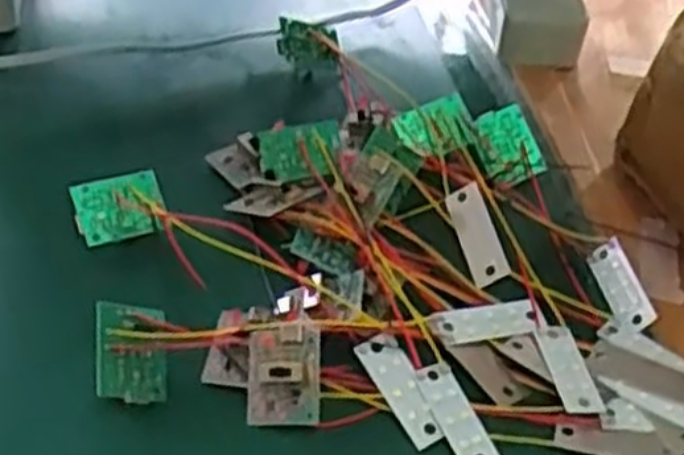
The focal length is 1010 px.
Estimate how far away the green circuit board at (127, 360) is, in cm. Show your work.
Edge pixels: (129, 305), (129, 406)
Real size ≈ 3.6 cm
Size in pixels = 406 - 305 = 101 px
Depth = focal length · real size / size in pixels = 1010 · 3.6 / 101 = 36.0 cm
